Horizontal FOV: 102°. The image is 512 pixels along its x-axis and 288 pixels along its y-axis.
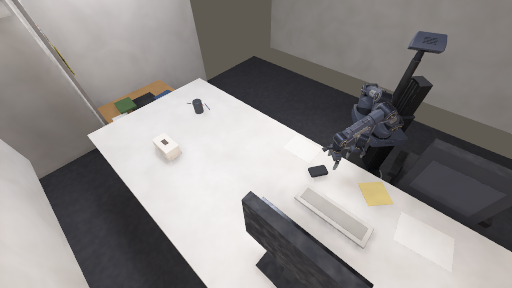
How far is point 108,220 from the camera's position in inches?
85.09

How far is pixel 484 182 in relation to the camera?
120.7cm

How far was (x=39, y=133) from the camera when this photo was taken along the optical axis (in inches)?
90.78

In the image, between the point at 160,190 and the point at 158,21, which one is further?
the point at 158,21

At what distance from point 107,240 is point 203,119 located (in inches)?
58.59

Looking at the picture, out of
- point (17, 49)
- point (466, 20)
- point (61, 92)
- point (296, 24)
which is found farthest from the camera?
point (296, 24)

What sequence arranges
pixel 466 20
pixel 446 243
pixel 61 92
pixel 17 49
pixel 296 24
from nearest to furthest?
pixel 446 243 → pixel 17 49 → pixel 61 92 → pixel 466 20 → pixel 296 24

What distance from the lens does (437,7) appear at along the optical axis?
104.53 inches

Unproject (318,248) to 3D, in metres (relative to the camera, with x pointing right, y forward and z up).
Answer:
(0.228, 0.769, -0.382)

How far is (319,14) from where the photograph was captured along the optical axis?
3.67 m

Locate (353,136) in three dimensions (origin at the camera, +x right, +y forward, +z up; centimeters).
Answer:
(58.6, 126.4, 4.5)

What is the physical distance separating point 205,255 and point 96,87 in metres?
2.42

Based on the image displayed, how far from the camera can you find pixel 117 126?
201.8 centimetres

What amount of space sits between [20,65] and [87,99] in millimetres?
648

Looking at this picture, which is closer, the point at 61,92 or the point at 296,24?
the point at 61,92

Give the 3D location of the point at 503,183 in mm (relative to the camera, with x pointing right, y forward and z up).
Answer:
(1350, 1148, -216)

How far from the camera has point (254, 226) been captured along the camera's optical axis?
100.4cm

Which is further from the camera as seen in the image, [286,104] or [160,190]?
[286,104]

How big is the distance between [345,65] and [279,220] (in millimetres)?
3826

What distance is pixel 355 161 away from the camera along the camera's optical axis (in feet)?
7.50

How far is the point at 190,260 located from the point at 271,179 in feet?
2.43

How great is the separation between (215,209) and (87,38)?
2.30 meters

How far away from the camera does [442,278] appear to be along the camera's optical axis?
1145mm
